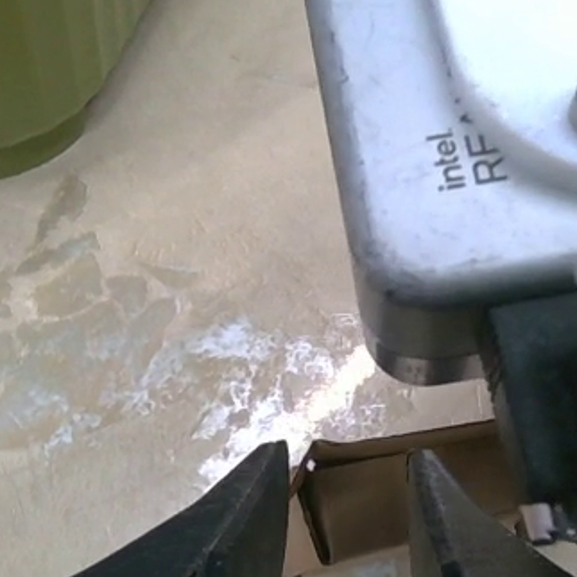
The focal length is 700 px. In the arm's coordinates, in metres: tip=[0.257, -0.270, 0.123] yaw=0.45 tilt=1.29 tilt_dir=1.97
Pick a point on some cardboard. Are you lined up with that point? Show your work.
Cardboard: at (348, 486)
Where the gripper would land if lowered straight down: (347, 463)
Offset right in the image ≈ 0.004 m
Offset up in the image ≈ 0.002 m
Image right, in the arm's axes = (cos(yaw), sin(yaw)) = (cos(0.45), sin(0.45)) = (0.900, 0.435)
Image up, in the arm's axes = (-sin(yaw), cos(yaw)) = (-0.435, 0.900)
Move = offset right * image right + offset up * image up = 0.004 * (0.900, 0.435) + 0.002 * (-0.435, 0.900) = (0.003, 0.004) m
Goal = tip + move = (0.257, -0.270) + (0.003, 0.004) = (0.260, -0.266) m
Distance to move = sqrt(0.003^2 + 0.004^2) = 0.005 m
Lined up (within 0.02 m)? 0.005 < 0.02, so yes
